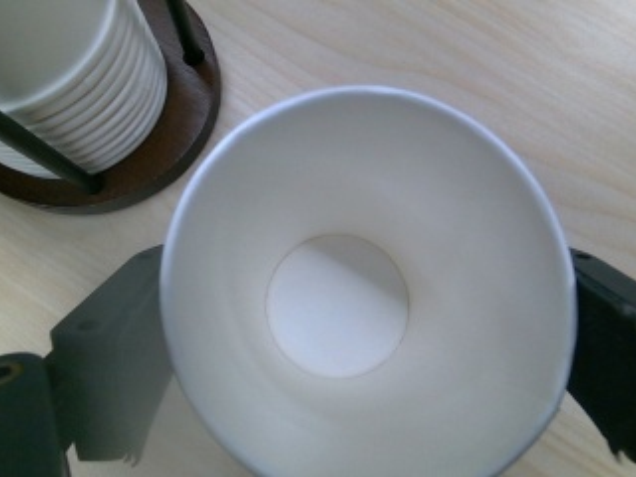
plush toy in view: N
